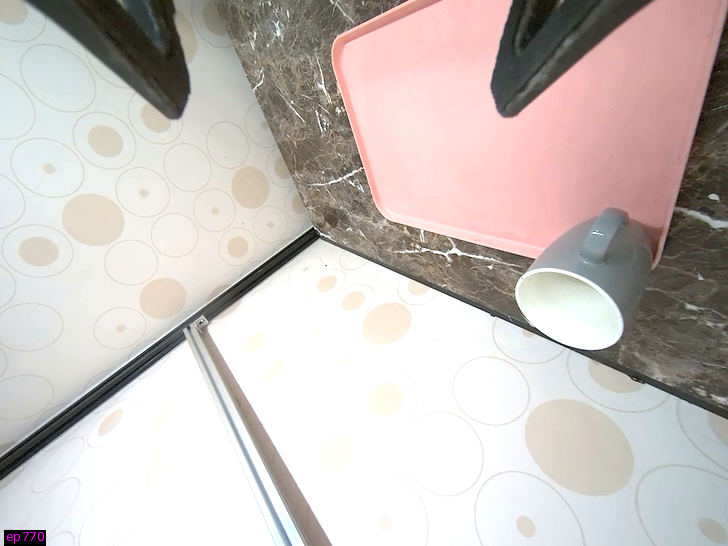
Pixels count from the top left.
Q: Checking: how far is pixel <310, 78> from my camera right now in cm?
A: 51.2
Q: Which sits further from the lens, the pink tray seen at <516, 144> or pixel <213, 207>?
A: pixel <213, 207>
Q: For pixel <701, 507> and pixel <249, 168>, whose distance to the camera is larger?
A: pixel <249, 168>
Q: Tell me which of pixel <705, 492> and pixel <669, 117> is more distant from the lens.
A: pixel <705, 492>
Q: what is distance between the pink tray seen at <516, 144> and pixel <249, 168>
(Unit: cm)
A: 67.8
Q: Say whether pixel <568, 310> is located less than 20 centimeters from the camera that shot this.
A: No
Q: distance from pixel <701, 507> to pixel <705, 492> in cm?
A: 1.5
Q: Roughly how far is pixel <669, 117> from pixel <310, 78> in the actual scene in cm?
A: 46.4
